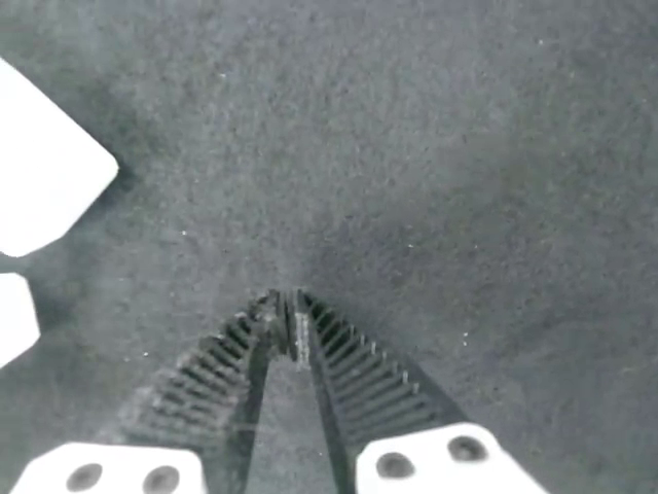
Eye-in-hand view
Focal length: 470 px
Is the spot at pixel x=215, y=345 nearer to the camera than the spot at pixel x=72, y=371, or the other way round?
spot at pixel x=215, y=345
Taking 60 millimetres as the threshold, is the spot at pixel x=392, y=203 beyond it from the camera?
Yes
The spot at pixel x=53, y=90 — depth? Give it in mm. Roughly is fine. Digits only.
121
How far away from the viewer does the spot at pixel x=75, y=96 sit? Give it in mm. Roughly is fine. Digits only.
122
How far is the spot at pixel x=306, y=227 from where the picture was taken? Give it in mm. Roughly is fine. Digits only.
131
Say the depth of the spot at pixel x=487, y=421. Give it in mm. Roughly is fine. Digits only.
148
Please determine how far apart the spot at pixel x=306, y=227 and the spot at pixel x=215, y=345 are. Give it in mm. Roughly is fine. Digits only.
44
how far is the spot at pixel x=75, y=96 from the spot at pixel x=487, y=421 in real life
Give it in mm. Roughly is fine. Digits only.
152
